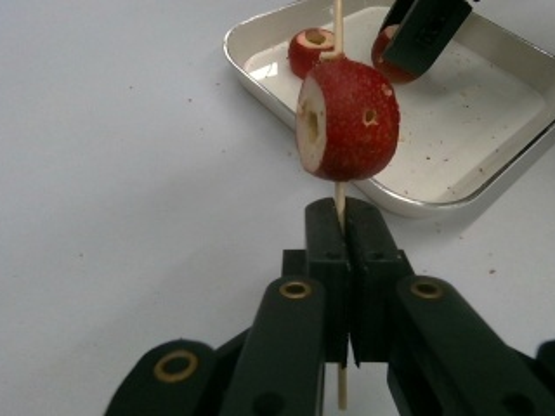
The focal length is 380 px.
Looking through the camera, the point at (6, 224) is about 6.0 inches away.
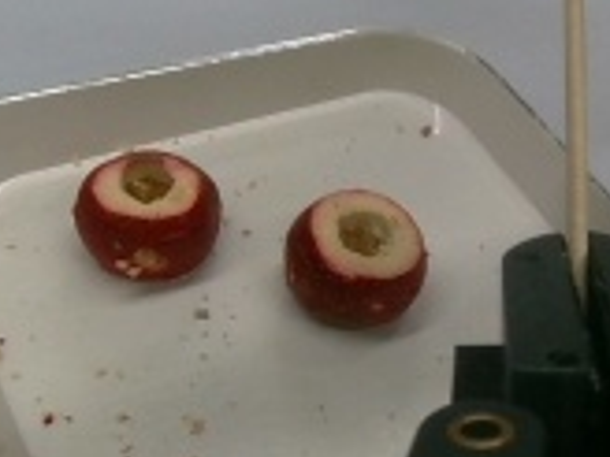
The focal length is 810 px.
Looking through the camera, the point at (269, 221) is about 8.0 inches away.
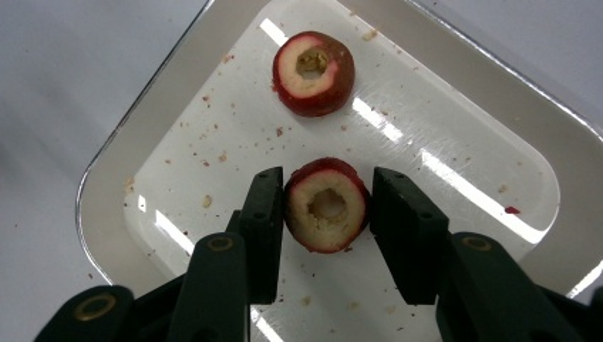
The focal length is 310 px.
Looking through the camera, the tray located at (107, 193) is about 5.2 inches away.
